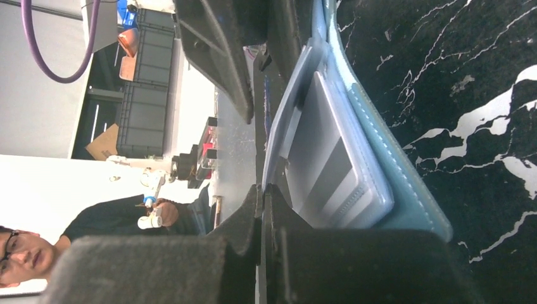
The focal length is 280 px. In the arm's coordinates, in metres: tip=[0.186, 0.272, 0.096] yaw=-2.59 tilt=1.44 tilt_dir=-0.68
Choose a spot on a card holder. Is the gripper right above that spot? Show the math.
Card holder: pixel (355, 171)
Where the gripper would land: (387, 199)
Error right in the picture ≈ 0.069 m, after correcting for the viewing angle (in raw pixels, the point is left of the landing spot)
Error up in the picture ≈ -0.007 m, after correcting for the viewing angle (in raw pixels, the point is above the landing spot)
Picture right, in the arm's axes = (cos(yaw), sin(yaw)) = (cos(-2.59), sin(-2.59)) = (-0.852, -0.524)
Picture up, in the arm's axes = (-sin(yaw), cos(yaw)) = (0.524, -0.852)
Move = error right × picture right + error up × picture up = 0.069 × (-0.852, -0.524) + (-0.007) × (0.524, -0.852) = (-0.062, -0.030) m
New position = tip + move = (0.186, 0.272) + (-0.062, -0.030) = (0.124, 0.242) m
Distance to move = √((-0.062)² + (-0.030)²) = 0.069 m
Lined up (within 0.02 m)? 0.069 ≥ 0.02, so no
